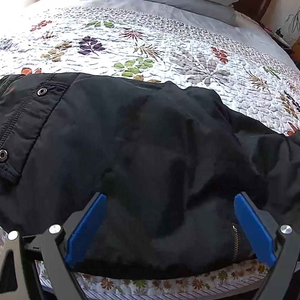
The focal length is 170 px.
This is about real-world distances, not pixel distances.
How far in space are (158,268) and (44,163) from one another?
0.147m

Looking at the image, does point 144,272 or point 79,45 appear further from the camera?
point 79,45

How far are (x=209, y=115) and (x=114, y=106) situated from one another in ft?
0.373

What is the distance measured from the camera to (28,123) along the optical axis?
146 mm

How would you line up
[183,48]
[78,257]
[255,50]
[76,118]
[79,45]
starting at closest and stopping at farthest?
[78,257]
[76,118]
[79,45]
[183,48]
[255,50]

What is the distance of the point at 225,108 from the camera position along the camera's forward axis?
0.239m

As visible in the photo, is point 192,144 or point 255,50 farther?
point 255,50

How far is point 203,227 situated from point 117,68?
0.310m

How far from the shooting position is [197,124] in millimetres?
190

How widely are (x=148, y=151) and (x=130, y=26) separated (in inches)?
19.21

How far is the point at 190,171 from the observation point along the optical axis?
169 mm

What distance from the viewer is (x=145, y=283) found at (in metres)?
0.148

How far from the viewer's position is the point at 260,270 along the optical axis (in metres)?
0.162

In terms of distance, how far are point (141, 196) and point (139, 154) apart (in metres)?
0.041

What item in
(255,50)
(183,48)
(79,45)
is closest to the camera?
(79,45)

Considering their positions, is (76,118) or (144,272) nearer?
(144,272)

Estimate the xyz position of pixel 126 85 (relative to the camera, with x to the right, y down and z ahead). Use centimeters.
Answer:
(-3.0, -7.9, 19.8)

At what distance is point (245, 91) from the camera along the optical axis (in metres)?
0.368

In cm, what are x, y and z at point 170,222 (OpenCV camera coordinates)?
(1.8, 6.9, 15.0)

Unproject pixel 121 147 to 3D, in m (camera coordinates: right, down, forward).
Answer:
(-0.028, -0.002, 0.167)

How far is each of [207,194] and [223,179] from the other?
24mm

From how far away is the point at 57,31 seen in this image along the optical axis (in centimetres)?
35.8

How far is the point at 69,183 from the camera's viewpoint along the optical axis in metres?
0.143
